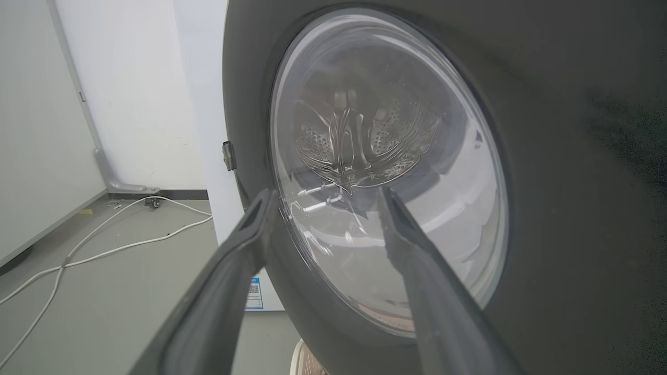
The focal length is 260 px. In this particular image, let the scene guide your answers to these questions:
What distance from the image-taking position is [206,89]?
1.301 feet

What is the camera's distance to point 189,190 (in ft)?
3.78

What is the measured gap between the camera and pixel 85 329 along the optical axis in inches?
23.95

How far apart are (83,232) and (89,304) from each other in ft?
1.36

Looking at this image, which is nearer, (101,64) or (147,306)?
(147,306)

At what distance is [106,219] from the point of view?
1020 mm

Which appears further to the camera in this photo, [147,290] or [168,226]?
[168,226]

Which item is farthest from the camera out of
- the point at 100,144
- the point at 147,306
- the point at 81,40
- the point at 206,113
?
the point at 100,144

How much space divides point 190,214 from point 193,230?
12.3 cm

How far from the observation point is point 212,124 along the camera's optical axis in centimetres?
42.0

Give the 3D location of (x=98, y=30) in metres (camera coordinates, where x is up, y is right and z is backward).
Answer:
(0.523, -0.805, -0.839)

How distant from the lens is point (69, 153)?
892 mm

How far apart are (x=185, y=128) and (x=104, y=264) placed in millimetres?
551

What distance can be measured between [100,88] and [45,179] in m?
0.38

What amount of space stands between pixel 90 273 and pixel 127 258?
0.10 meters

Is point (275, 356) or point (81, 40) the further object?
point (81, 40)

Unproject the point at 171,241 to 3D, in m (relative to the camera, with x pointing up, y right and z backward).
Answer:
(-0.219, -0.577, -0.915)

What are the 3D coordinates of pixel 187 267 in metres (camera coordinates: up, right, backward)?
(-0.277, -0.455, -0.803)

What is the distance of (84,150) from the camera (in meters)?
0.96

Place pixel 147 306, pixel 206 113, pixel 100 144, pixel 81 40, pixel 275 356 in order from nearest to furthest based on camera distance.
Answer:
pixel 206 113
pixel 275 356
pixel 147 306
pixel 81 40
pixel 100 144

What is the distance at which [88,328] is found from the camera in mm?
608

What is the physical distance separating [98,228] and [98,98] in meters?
0.50

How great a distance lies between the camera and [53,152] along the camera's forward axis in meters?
0.83
